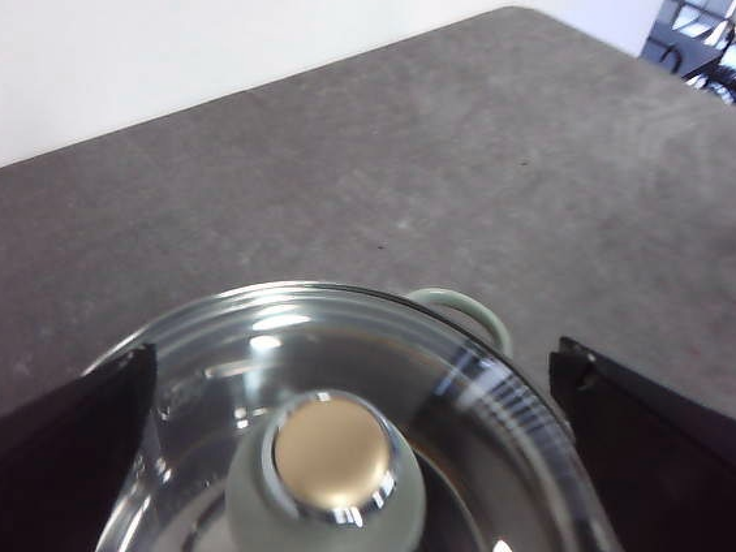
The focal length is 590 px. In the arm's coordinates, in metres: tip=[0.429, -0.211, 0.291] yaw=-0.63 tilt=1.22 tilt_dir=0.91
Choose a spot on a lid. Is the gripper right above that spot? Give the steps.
Lid: at (405, 376)
Spot straight below the gripper: (337, 524)
Offset right in the picture ≈ 0.038 m
Offset up in the picture ≈ 0.107 m
Picture right, in the arm's axes = (cos(yaw), sin(yaw)) = (cos(-0.63), sin(-0.63)) = (0.808, -0.589)
Picture up, in the arm's axes = (-sin(yaw), cos(yaw)) = (0.589, 0.808)
Move = offset right · picture right + offset up · picture up = 0.038 · (0.808, -0.589) + 0.107 · (0.589, 0.808) = (0.094, 0.064) m
Target = tip + move = (0.429, -0.211) + (0.094, 0.064) = (0.523, -0.147) m
Length of the move = √(0.094² + 0.064²) = 0.114 m
Lined up (within 0.02 m)? 0.114 ≥ 0.02, so no
